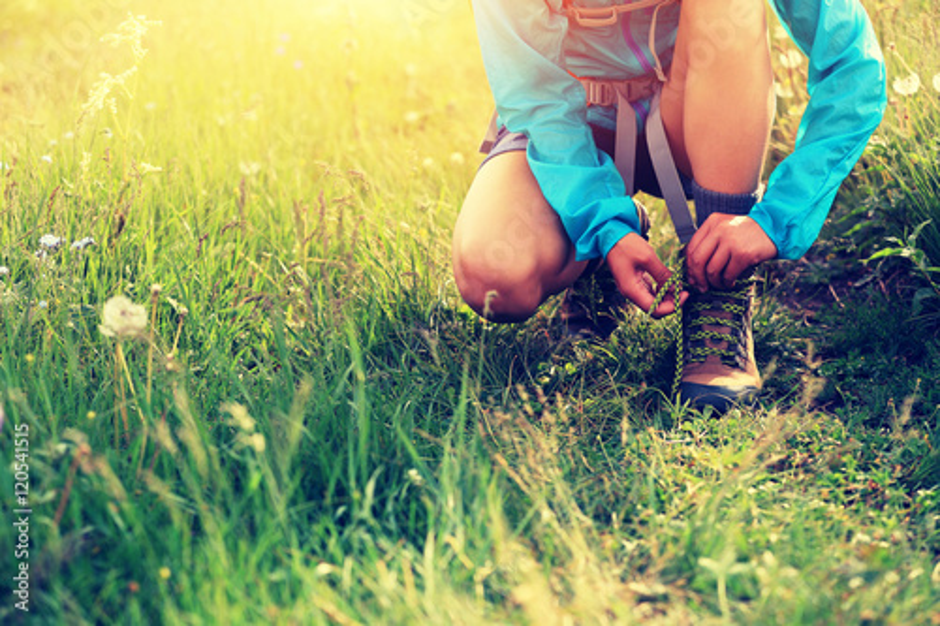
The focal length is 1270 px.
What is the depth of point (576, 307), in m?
1.82
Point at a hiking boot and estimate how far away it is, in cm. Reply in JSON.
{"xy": [719, 348], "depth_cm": 166.5}
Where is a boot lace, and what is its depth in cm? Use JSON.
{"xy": [707, 324], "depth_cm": 167.9}
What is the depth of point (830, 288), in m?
1.93
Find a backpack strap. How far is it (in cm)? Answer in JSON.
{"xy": [668, 173], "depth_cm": 166.7}
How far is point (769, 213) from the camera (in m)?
1.58
